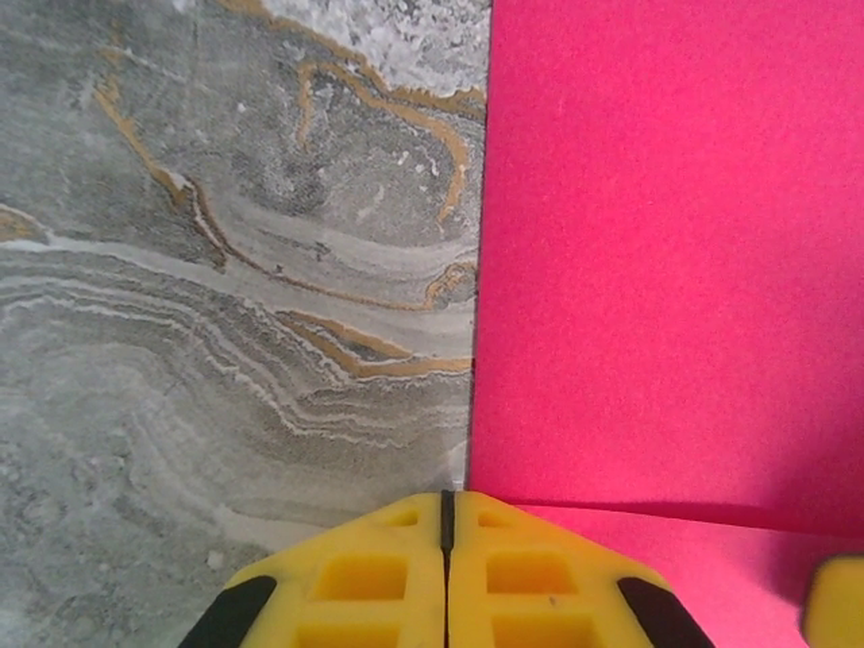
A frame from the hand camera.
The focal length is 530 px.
[request] Calculate the gripper-frame translation, excluding approach, that aligns the gripper with the pink paper at (670, 338).
A) right by 4 cm and down by 3 cm
B) left by 4 cm and up by 3 cm
C) left by 4 cm and down by 3 cm
D) right by 4 cm and up by 3 cm
[reply] D) right by 4 cm and up by 3 cm
[request] What is the forward (approach-axis) distance from the jaw tips to the pink paper at (670, 338)?
A) 2 cm
B) 3 cm
[reply] A) 2 cm
